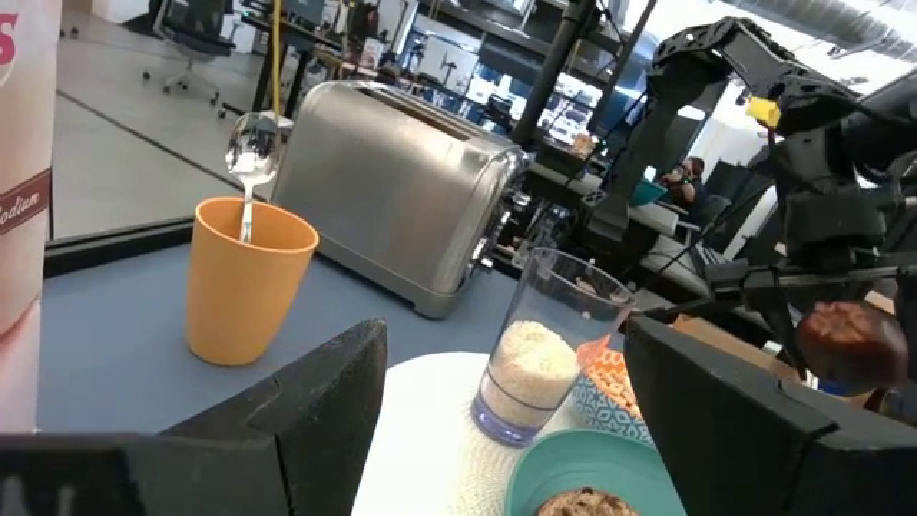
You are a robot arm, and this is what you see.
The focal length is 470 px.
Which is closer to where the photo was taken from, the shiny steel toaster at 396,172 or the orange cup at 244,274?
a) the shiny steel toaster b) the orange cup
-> b
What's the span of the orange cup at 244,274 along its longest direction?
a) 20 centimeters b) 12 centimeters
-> b
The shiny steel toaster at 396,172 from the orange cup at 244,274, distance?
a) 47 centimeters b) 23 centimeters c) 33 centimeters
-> b
